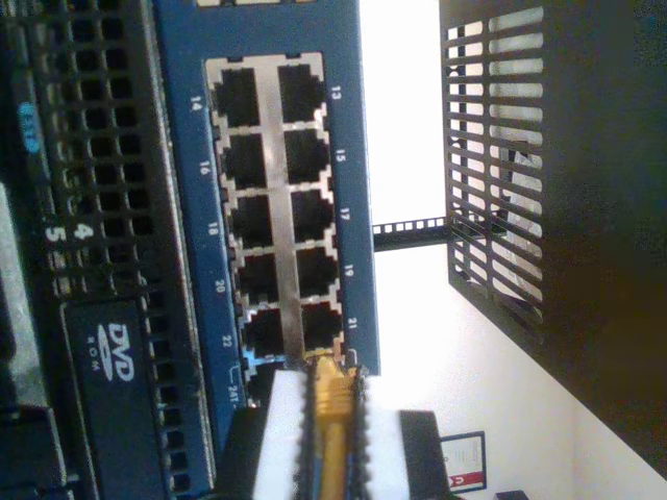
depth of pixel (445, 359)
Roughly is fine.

That's 285cm.

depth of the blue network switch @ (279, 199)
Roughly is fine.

That's 15cm.

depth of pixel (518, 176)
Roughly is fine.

That's 42cm.

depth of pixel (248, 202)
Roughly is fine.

That's 15cm.

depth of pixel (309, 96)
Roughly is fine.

That's 14cm.

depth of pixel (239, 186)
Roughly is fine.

That's 15cm.

